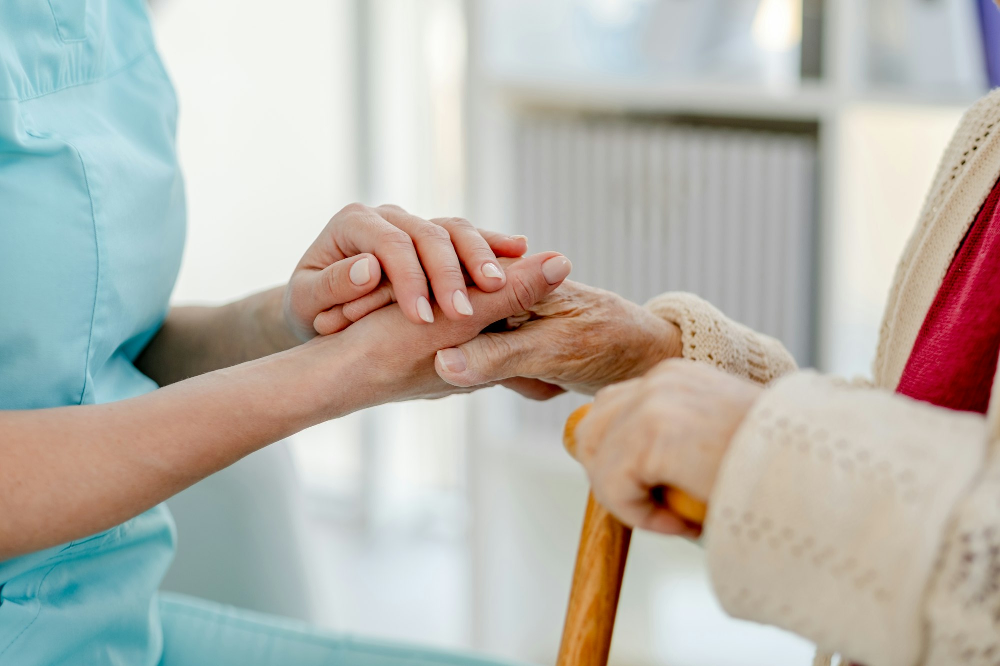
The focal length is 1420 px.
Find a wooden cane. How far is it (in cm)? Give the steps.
Location: (602, 570)
Opposite edges: (580, 664), (588, 404)
Size in pixels = sqrt((588 - 580)^2 + (664 - 404)^2) = 260 px
Physical size ≈ 12.5 cm
Distance = focal length * physical size / size in pixels = 1420 * 12.5 / 260 = 68.3 cm
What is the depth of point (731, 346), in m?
0.82
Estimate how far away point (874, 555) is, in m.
0.58
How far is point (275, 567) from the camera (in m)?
0.98
